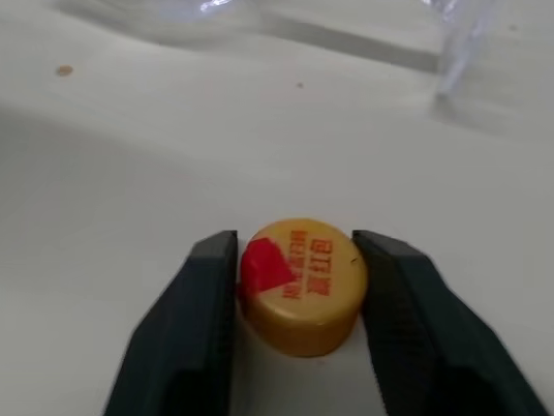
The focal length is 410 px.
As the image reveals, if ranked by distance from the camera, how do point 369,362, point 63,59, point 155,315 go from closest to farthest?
point 155,315
point 369,362
point 63,59

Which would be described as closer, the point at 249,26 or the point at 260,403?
the point at 260,403

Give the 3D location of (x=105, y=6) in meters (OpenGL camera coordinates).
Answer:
(-0.080, 0.094, -0.181)

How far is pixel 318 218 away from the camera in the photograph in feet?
0.397

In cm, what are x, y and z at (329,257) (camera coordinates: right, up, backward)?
(1.2, -1.1, -9.0)

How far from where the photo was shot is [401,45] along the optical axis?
0.590ft

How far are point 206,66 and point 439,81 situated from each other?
0.315 feet

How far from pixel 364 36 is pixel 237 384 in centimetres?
15.5

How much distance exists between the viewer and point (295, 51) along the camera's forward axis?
0.572ft

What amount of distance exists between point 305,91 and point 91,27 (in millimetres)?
102

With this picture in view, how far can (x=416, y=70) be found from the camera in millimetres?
170

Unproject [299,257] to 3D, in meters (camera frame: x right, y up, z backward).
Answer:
(0.005, -0.011, -0.090)

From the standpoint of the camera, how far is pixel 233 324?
8.7cm

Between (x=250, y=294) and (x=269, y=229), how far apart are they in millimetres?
17

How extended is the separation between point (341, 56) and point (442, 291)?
0.422ft

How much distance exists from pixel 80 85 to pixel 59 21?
0.049 metres

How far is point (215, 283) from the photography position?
7.3 cm

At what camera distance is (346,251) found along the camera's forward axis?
0.092 metres

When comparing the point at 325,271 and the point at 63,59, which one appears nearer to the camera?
the point at 325,271

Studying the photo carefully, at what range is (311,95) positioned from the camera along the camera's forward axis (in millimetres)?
158

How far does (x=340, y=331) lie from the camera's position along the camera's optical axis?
87 mm

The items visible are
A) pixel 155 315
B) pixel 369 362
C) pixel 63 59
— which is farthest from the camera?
pixel 63 59

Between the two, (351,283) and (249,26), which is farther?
(249,26)
